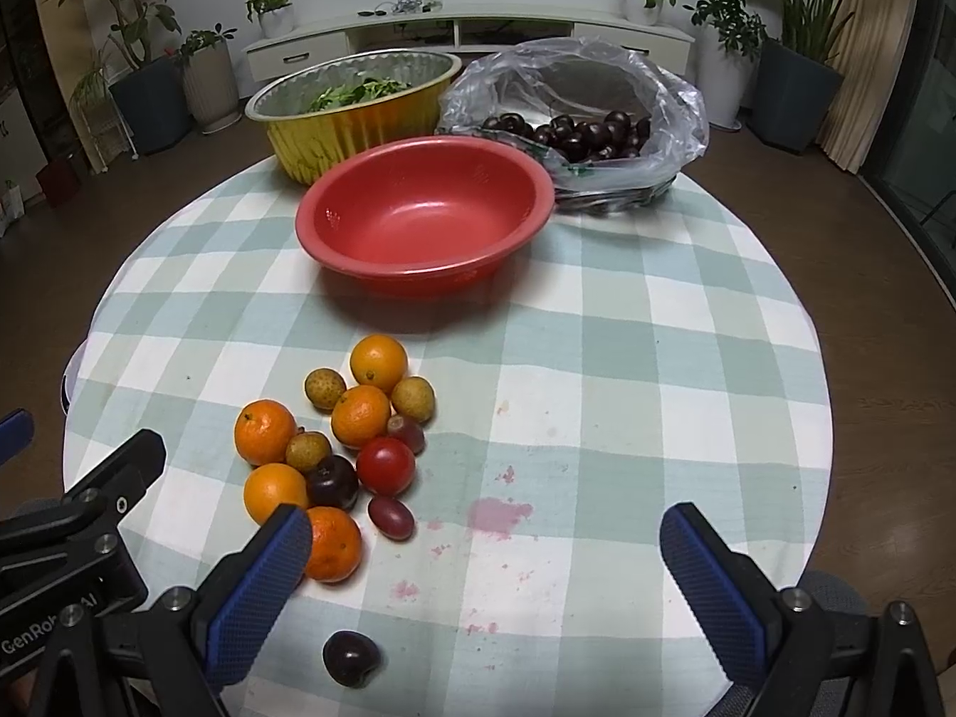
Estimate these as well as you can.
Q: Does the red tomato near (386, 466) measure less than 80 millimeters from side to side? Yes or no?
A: yes
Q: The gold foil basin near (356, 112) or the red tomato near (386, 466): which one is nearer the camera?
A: the red tomato
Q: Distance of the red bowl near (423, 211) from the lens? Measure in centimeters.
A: 37.7 centimeters
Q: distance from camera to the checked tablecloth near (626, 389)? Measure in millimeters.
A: 275 millimeters
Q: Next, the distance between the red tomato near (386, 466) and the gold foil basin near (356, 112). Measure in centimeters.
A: 32.0 centimeters
